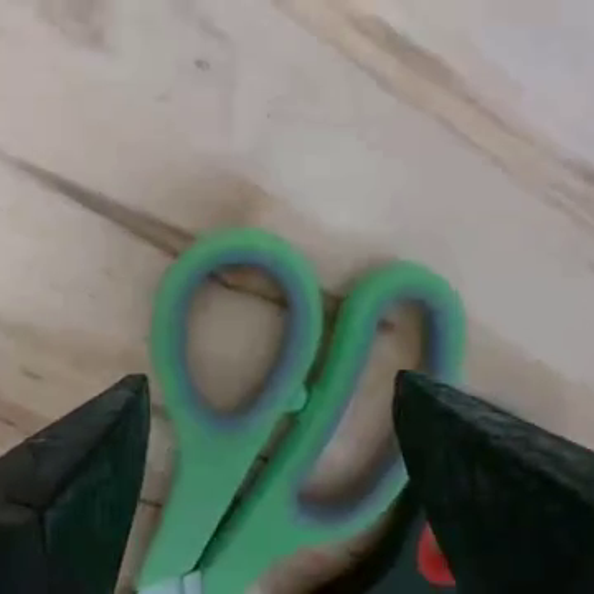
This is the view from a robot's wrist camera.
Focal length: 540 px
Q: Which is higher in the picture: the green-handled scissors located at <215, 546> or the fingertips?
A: The fingertips are higher in the picture.
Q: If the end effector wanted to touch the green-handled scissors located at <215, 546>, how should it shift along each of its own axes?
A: Move the gripper 0.012 m left, 0.050 m down and 0.008 m forward.
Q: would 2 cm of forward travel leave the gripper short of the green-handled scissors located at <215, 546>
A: No
